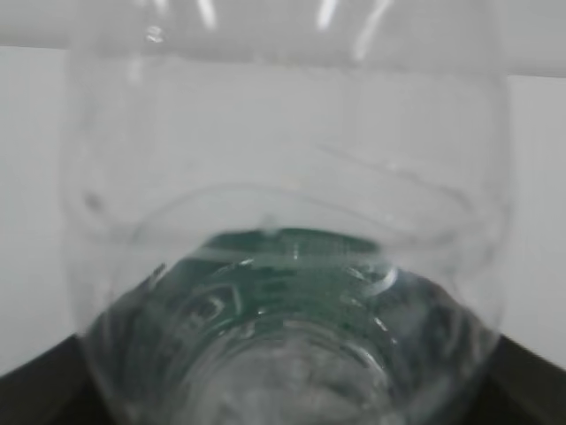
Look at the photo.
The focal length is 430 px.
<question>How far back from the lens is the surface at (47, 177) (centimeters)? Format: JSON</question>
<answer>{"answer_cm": 24.8}</answer>
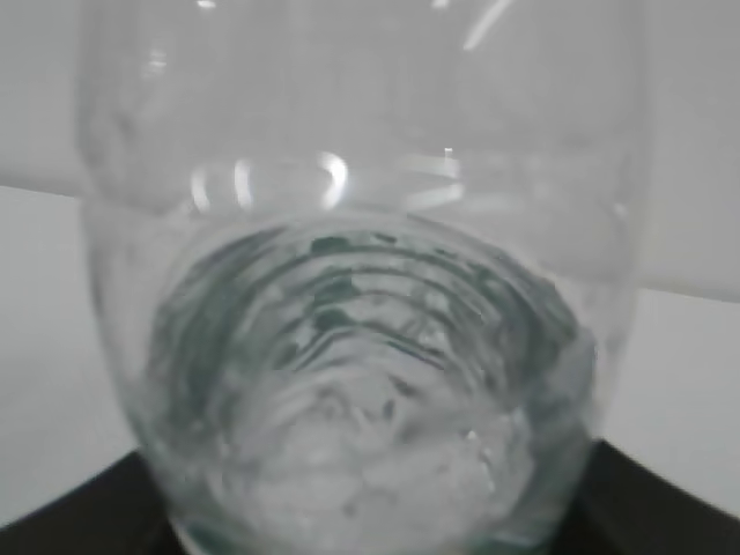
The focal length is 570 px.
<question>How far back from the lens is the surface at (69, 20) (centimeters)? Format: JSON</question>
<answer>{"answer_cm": 55.7}</answer>
